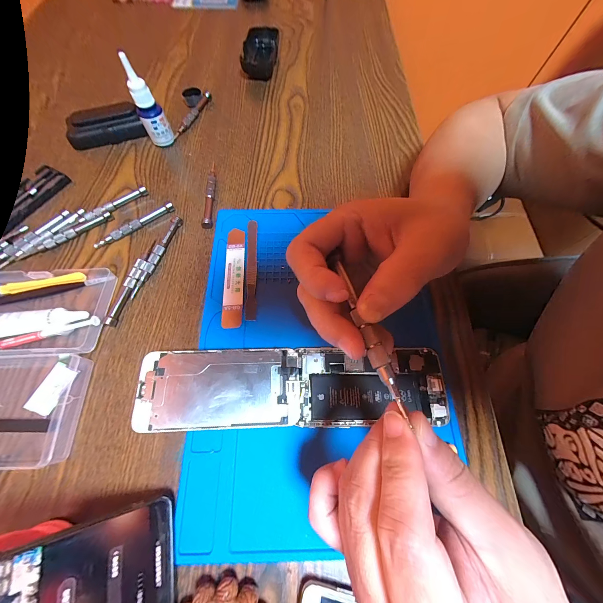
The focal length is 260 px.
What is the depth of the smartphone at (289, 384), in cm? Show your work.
Edges: (136, 392), (445, 384)
True size across the line of sight ≈ 27.1 cm
Size in pixels = sqrt((445 - 136)^2 + (392 - 384)^2) = 309 px
Depth = focal length * true size / size in pixels = 260 * 27.1 / 309 = 22.8 cm
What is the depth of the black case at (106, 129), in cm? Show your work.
Edges: (66, 133), (140, 119)
True size across the line of sight ≈ 10.1 cm
Size in pixels = sqrt((140 - 66)^2 + (133 - 119)^2) = 75 px
Depth = focal length * true size / size in pixels = 260 * 10.1 / 75 = 35.0 cm
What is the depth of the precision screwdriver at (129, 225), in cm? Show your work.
Edges: (93, 246), (174, 206)
True size across the line of sight ≈ 10.3 cm
Size in pixels = sqrt((174 - 93)^2 + (246 - 206)^2) = 90 px
Depth = focal length * true size / size in pixels = 260 * 10.3 / 90 = 29.8 cm
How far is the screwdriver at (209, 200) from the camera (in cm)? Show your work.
Edges: (213, 163), (206, 229)
True size across the line of sight ≈ 8.2 cm
Size in pixels = sqrt((213 - 206)^2 + (229 - 163)^2) = 66 px
Depth = focal length * true size / size in pixels = 260 * 8.2 / 66 = 32.3 cm
